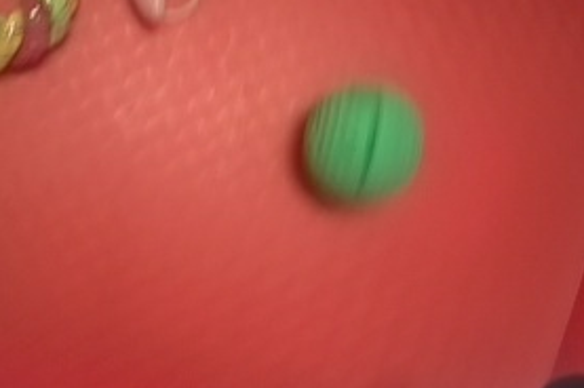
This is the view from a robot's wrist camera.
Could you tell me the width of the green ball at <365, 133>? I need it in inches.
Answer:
1.6 inches
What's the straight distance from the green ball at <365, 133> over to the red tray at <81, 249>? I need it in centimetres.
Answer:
10.8 centimetres
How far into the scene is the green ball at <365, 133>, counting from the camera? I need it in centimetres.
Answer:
23.1 centimetres
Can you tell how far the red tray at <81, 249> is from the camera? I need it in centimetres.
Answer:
25.0 centimetres
